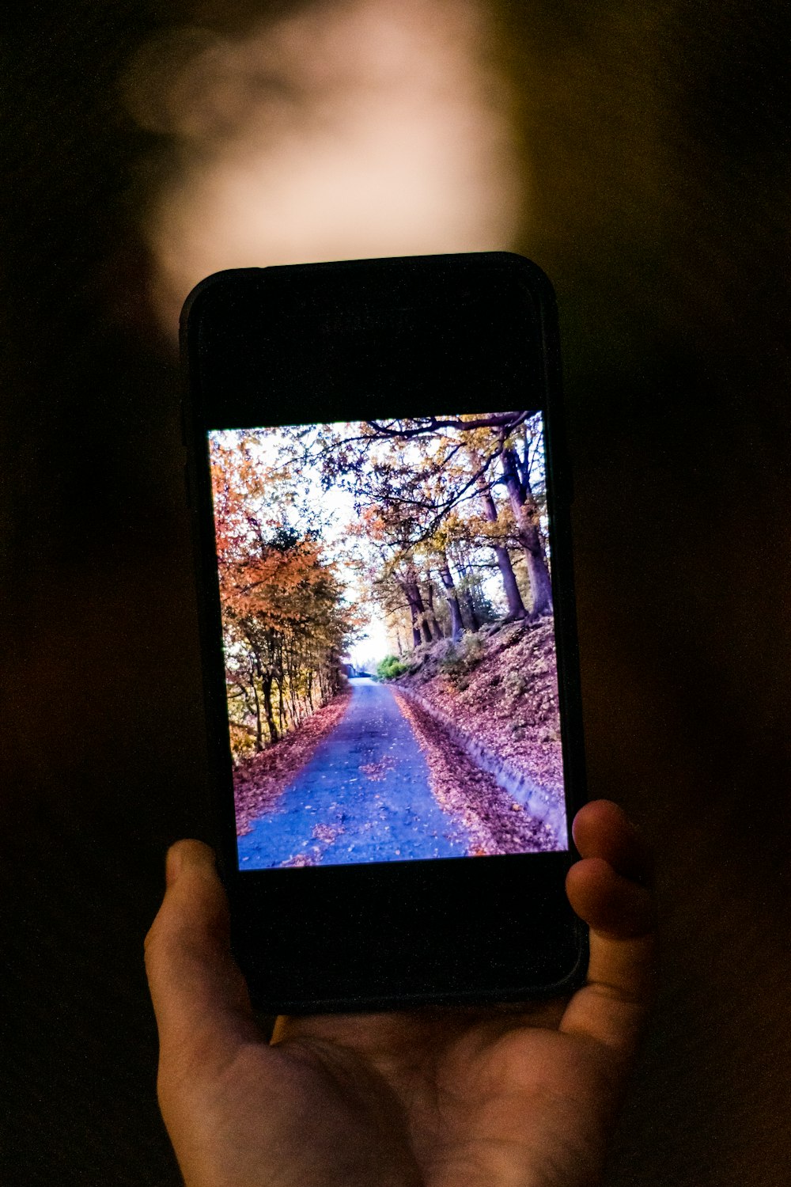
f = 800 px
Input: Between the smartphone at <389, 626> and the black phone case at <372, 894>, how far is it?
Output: 2.1 inches
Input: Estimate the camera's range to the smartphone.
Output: 6.5 inches
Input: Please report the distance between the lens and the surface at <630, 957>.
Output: 5.7 inches
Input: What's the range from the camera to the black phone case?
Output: 6.2 inches
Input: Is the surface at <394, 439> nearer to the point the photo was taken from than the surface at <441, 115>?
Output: yes
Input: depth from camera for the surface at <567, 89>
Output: 8.0 inches
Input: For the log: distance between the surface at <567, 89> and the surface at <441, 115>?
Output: 1.3 inches
